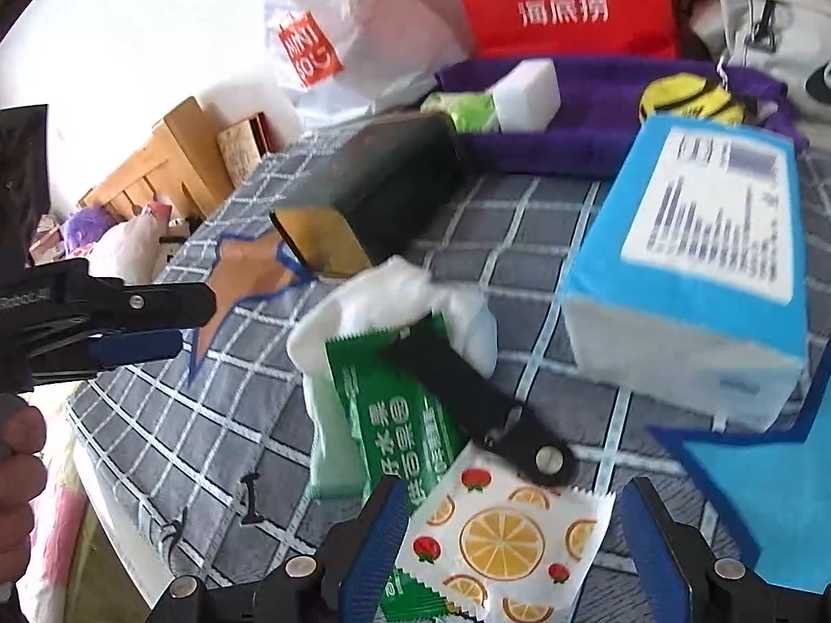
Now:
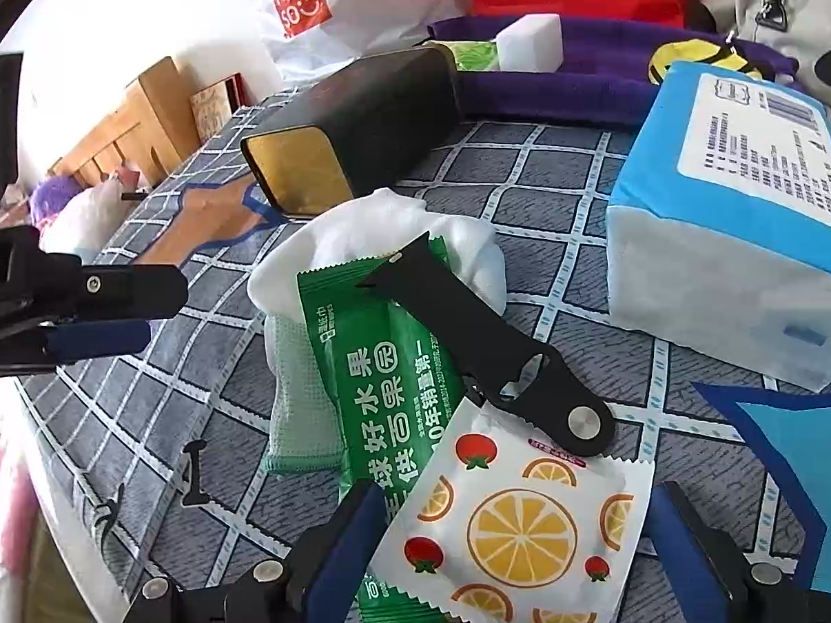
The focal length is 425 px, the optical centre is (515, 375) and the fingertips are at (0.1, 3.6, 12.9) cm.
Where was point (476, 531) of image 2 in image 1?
[467, 535]
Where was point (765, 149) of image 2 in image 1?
[712, 214]
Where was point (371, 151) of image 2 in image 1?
[385, 217]
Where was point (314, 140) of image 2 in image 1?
[333, 217]
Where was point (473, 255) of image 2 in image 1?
[466, 326]
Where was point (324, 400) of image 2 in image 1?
[352, 442]
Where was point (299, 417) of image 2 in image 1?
[333, 455]
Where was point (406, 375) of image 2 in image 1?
[415, 424]
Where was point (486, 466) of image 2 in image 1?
[481, 490]
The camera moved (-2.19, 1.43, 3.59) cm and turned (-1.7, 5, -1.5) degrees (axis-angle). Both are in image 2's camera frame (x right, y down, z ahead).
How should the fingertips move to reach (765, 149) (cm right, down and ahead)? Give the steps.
In image 1: (712, 214)
Lens distortion: too large to triangulate
Depth ≈ 11.6 cm
Right of the camera ≈ 8.9 cm
Down from the camera ≈ -8.1 cm
From the fingertips = (right, down, depth) − fingertips = (8.9, -8.1, 11.6) − (0.1, 3.6, 12.9) = (8.8, -11.7, -1.3) cm
Between the fingers? no
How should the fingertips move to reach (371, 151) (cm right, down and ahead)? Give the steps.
In image 1: (385, 217)
Lens distortion: too large to triangulate
Depth ≈ 18.8 cm
Right of the camera ≈ -7.4 cm
Down from the camera ≈ -11.5 cm
From the fingertips = (right, down, depth) − fingertips = (-7.4, -11.5, 18.8) − (0.1, 3.6, 12.9) = (-7.5, -15.1, 5.9) cm
Between the fingers? no
